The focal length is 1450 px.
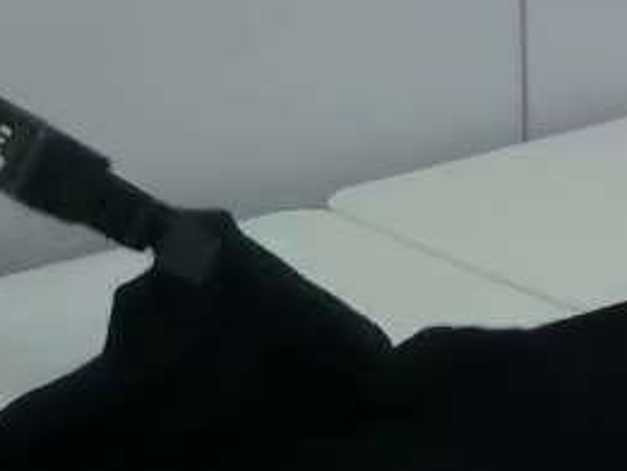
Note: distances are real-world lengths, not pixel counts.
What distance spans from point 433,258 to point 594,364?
16.8 centimetres

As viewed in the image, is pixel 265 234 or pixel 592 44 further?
pixel 592 44

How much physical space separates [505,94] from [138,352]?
519mm

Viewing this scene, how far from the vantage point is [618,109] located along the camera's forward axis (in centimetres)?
103.3

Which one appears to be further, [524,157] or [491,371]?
[524,157]

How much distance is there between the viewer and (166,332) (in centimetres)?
52.4

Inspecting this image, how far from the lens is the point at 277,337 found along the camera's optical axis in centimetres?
53.8

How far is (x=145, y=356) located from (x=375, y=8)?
0.46 m

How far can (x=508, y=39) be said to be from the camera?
0.98 m

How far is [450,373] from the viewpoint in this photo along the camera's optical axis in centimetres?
60.2

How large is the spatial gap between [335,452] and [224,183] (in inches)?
15.19

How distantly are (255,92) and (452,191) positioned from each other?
13.7 cm

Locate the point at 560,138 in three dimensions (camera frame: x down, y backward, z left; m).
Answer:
(-0.064, -0.972, -0.161)

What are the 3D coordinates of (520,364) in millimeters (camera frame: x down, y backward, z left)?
(54, -616, -86)

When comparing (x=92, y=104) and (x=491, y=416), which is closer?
(x=491, y=416)

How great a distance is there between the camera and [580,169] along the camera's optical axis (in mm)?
900

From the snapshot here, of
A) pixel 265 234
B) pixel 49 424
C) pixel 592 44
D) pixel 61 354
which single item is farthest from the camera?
pixel 592 44

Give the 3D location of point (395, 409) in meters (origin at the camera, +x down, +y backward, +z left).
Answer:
(0.068, -0.572, -0.032)

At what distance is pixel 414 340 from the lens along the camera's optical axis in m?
0.63

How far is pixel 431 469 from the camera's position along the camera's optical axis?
53.0 centimetres

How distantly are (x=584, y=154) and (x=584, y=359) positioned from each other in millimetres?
332

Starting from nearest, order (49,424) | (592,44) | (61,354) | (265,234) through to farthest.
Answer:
(49,424), (61,354), (265,234), (592,44)

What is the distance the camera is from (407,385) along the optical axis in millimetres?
587
